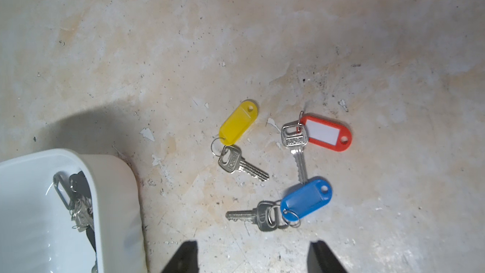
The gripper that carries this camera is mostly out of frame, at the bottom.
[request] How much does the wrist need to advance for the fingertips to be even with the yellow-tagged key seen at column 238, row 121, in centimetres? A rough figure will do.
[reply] 15 cm
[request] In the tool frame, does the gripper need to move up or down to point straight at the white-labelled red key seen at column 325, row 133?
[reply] down
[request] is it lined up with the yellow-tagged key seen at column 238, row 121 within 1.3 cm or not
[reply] no
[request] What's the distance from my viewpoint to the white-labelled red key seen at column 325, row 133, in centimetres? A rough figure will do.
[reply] 22 cm
